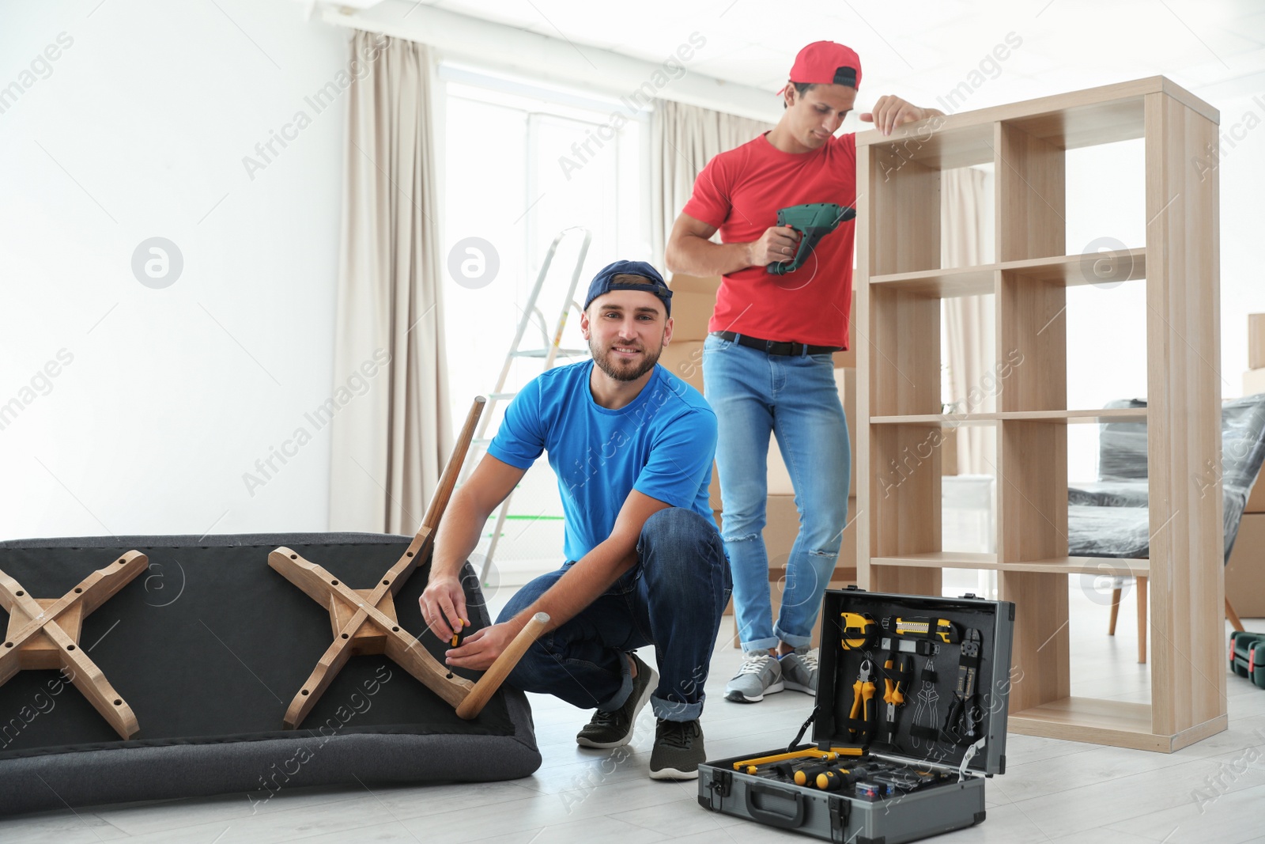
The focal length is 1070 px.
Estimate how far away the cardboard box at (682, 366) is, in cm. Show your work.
Opposite edges: (698, 340), (698, 391)
True size: about 18.9 cm
Apparent size = 391 - 340 = 51 px
Depth = focal length * true size / apparent size = 1070 * 18.9 / 51 = 396.5 cm
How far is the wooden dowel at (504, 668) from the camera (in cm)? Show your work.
Opposite edges: (545, 612), (461, 718)
True size: about 21.3 cm
Apparent size = sqrt((545 - 461)^2 + (718 - 612)^2) = 135 px
Depth = focal length * true size / apparent size = 1070 * 21.3 / 135 = 168.8 cm
